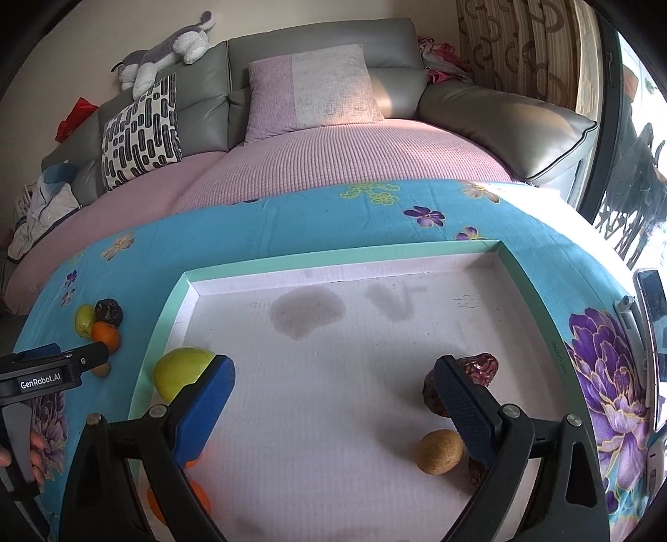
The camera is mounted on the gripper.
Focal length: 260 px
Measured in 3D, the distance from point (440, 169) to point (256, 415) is 45.3cm.
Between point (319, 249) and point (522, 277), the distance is 18.9cm.
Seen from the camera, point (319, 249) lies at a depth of 25.1cm.
